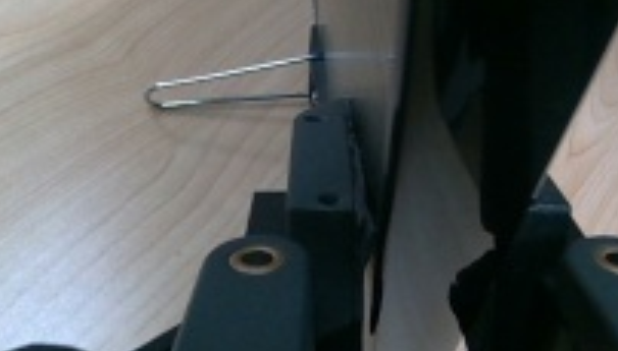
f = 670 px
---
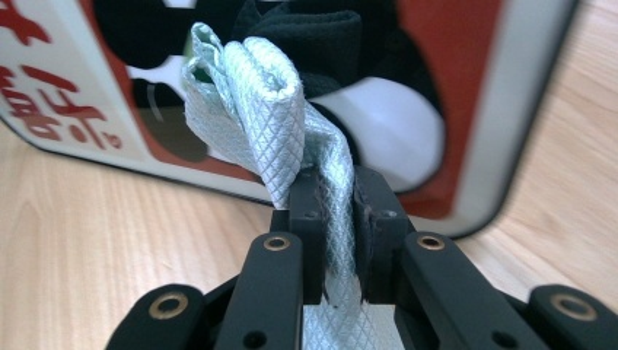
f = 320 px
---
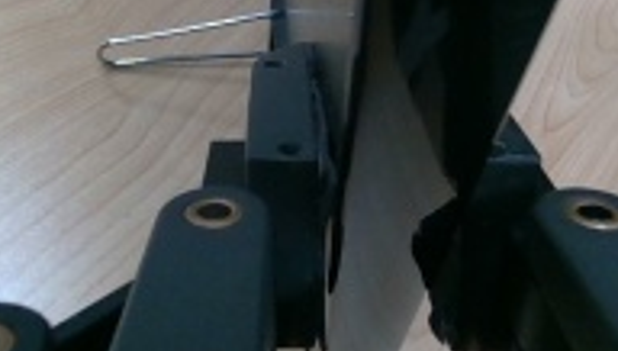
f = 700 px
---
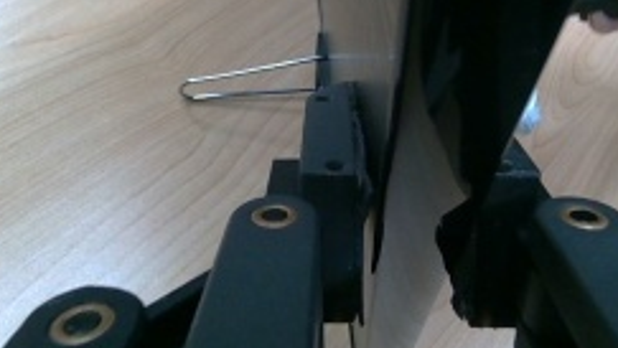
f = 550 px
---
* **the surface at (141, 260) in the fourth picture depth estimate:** 231 mm.
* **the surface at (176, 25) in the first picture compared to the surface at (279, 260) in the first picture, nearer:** The surface at (279, 260) in the first picture.
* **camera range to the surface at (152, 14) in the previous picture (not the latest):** 286 mm.
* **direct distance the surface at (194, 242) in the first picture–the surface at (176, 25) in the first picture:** 106 mm.
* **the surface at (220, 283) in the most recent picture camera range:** 65 mm.
